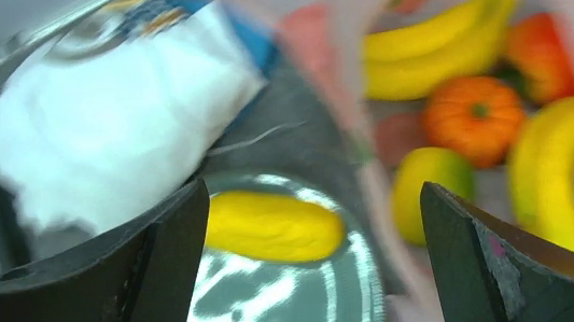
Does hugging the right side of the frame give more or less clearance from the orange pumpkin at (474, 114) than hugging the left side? Less.
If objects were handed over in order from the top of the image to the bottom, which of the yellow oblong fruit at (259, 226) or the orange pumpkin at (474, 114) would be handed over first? The orange pumpkin.
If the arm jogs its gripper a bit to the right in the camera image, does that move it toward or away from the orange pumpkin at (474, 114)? Toward.
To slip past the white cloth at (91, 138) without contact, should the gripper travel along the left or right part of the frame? Right.
